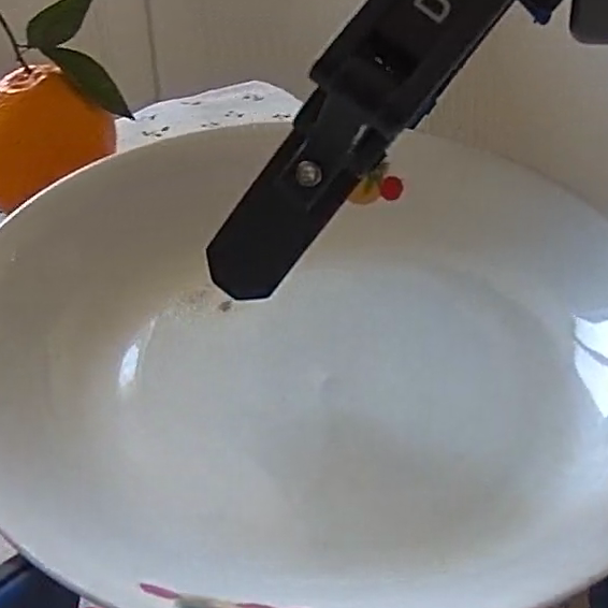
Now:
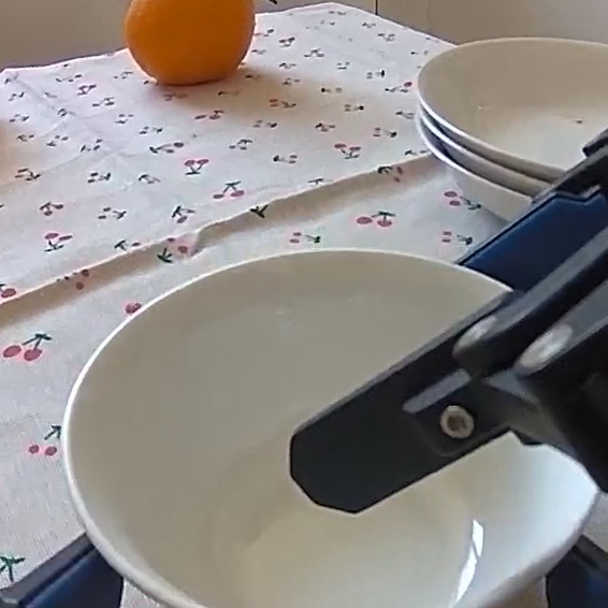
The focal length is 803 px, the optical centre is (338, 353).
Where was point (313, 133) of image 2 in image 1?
hidden
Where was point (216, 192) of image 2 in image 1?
out of view
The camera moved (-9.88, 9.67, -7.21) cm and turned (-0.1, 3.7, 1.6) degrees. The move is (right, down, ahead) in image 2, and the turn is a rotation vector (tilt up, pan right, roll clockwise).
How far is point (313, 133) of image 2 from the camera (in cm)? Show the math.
Match in image 1: hidden, so can't triangulate
Depth by eye ≈ 41.1 cm
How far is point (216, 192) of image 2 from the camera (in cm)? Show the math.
Match in image 1: out of view, so can't triangulate
Depth by eye ≈ 35.6 cm
